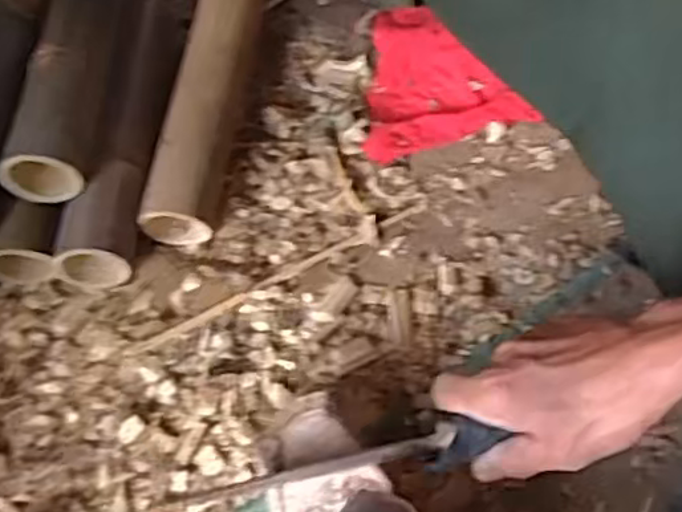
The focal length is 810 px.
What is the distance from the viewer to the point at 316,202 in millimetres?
672

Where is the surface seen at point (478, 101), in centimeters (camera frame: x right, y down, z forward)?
(11.9, -13.5, 68.8)

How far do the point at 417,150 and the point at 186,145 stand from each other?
0.640ft

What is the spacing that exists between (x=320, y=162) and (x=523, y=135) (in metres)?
0.180

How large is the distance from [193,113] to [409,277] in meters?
0.218

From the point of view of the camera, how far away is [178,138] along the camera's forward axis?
2.077ft

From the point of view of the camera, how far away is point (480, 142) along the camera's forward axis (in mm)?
700

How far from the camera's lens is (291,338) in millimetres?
622

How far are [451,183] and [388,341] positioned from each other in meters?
0.154

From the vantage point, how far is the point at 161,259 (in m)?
0.646

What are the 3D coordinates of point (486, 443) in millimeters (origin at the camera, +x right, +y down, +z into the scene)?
(87, 112, 490)

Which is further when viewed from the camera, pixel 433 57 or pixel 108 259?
pixel 433 57

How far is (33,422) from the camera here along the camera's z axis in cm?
59.5

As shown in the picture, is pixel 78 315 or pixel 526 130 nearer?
pixel 78 315

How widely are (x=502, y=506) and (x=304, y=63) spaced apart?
0.420 metres

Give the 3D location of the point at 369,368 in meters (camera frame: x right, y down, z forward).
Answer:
(0.022, 0.083, 0.615)

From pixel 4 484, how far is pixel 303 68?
420 millimetres

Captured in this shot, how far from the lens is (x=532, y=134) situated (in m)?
0.700

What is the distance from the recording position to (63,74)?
614 millimetres

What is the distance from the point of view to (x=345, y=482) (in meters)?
0.528

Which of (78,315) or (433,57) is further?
(433,57)
